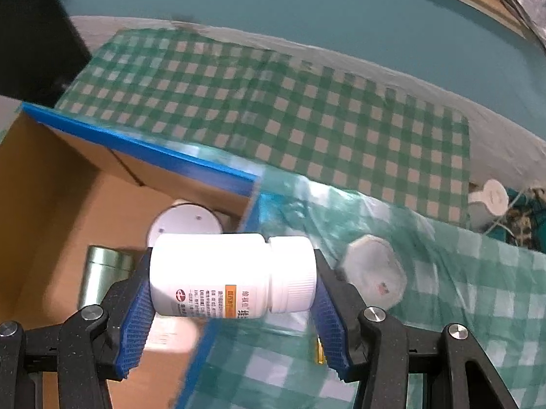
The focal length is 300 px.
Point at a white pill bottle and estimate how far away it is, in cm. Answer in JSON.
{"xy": [233, 277], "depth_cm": 9.4}
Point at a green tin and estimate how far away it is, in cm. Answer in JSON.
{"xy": [104, 274], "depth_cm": 22.9}
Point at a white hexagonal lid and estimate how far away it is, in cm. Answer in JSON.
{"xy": [375, 272], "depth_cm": 22.9}
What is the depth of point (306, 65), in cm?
75.0
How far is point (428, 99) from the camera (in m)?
0.679
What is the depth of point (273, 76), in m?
0.742
